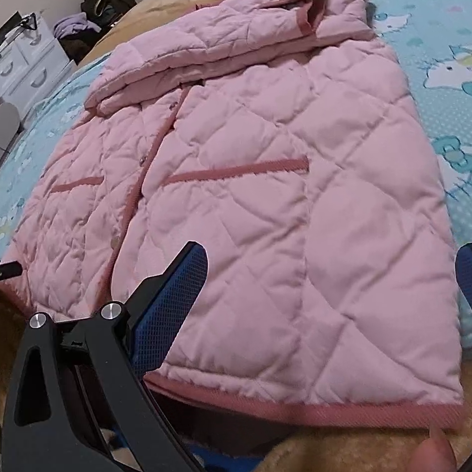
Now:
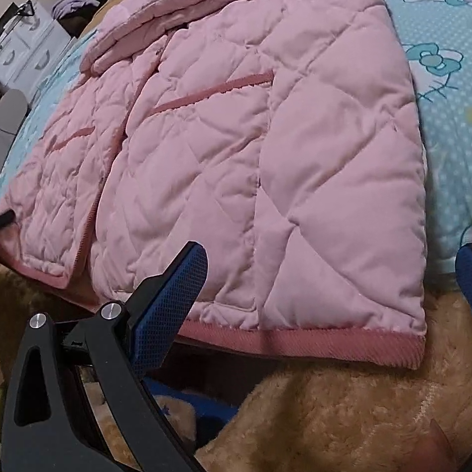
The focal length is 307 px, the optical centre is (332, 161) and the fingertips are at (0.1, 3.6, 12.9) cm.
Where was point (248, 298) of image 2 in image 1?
[296, 378]
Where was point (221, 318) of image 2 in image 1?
[265, 394]
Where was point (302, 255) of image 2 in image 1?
[360, 347]
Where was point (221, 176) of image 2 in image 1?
[267, 266]
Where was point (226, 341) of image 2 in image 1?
[269, 414]
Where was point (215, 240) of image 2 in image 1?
[264, 327]
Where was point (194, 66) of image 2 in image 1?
[219, 135]
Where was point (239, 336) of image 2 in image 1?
[284, 410]
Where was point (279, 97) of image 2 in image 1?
[318, 188]
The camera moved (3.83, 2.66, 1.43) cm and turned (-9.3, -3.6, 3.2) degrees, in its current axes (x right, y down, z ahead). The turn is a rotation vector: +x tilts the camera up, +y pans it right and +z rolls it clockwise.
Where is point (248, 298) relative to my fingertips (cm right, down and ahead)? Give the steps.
Same point in image 1: (296, 378)
Lens distortion: noticeable, but triangulation still works here
Corrected for the turn = (296, 378) rotated by (9.3, 3.6, -3.2) degrees = (328, 311)
Shift in x = 328 − 248 = 80 px
Pixels from centre = 328 − 332 = -4 px
Depth = (focal length × move right − pixels from centre × move ahead) ÷ shift = (307 × 3.83 − (-4) × 1.43) ÷ 80 = (1175.81 − (-5.72)) ÷ 80 = 1181.53 ÷ 80 = 14.8 cm
Right of the camera ≈ -4.5 cm
Down from the camera ≈ 7.4 cm
Offset = (right, down, depth) − fingertips = (-4.5, 7.4, 14.8) − (0.1, 3.6, 12.9) = (-4.6, 3.8, 1.9) cm
Would the fingertips close on that exact spot? no
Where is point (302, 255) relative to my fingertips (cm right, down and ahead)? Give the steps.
Same point in image 1: (360, 347)
Lens distortion: noticeable, but triangulation still works here
Corrected for the turn = (360, 347) rotated by (9.3, 3.6, -3.2) degrees = (385, 284)
Shift in x = 385 − 302 = 83 px
Pixels from centre = 385 − 332 = 53 px
Depth = (focal length × move right − pixels from centre × move ahead) ÷ shift = (307 × 3.83 − 53 × 1.43) ÷ 83 = (1175.81 − 75.79) ÷ 83 = 1100.02 ÷ 83 = 13.3 cm
Right of the camera = (x − centre x) × depth ÷ focal length = (302 − 332) × 13.3 ÷ 307 = -1.3 cm
Down from the camera = (y − centre y) × depth ÷ focal length = (255 − 161) × 13.3 ÷ 307 = 4.1 cm
Offset = (right, down, depth) − fingertips = (-1.3, 4.1, 13.3) − (0.1, 3.6, 12.9) = (-1.4, 0.5, 0.4) cm
Would the fingertips close on that exact spot? yes
